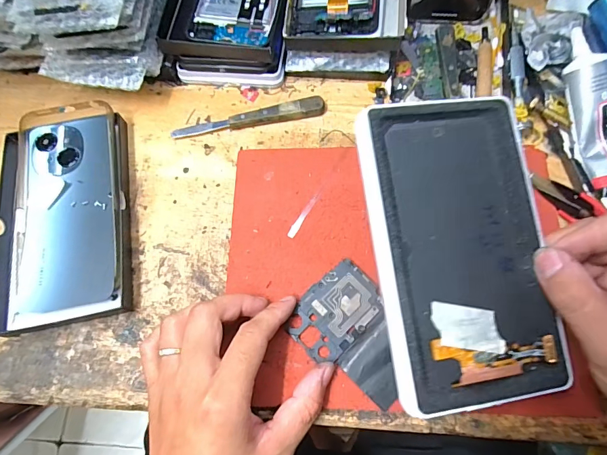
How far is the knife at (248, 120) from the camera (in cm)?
33.8
